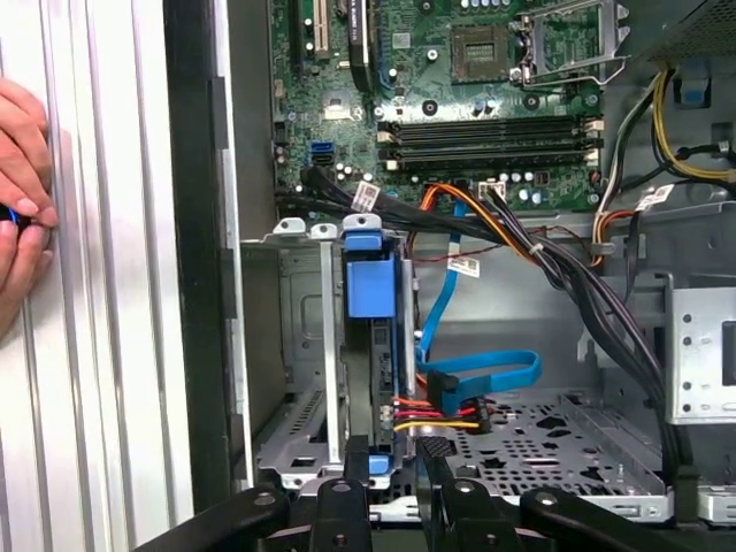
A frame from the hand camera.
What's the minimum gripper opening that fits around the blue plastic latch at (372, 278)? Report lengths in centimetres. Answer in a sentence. From the image, the width of the blue plastic latch at (372, 278) is estimated at 2.2 cm.
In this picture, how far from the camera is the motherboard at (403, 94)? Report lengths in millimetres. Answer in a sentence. Relative to the camera, the motherboard at (403, 94) sits at a depth of 345 mm.
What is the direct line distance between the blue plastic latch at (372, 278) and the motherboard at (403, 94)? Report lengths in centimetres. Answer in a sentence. The estimated distance from the motherboard at (403, 94) to the blue plastic latch at (372, 278) is 19.4 cm.
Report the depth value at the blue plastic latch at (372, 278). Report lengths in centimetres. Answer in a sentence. The z-distance from the camera to the blue plastic latch at (372, 278) is 21.4 cm.
